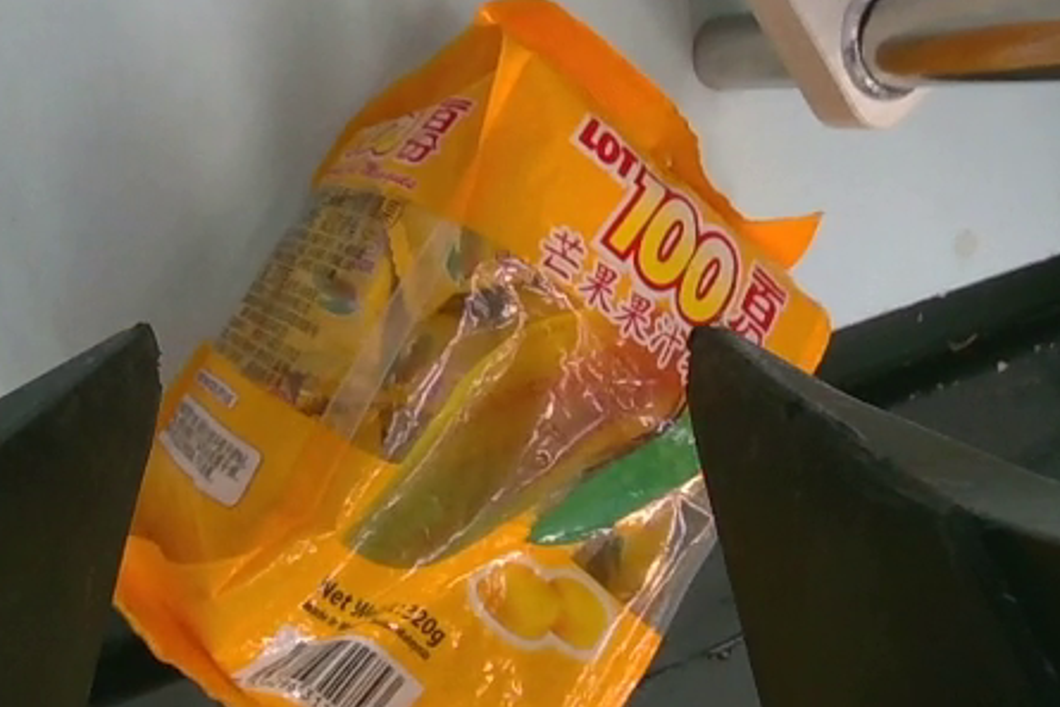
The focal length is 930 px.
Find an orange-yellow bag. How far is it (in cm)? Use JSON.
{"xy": [425, 529], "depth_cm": 20.4}
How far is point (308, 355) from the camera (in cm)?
19.9
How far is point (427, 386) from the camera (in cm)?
19.6
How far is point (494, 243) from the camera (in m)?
0.197
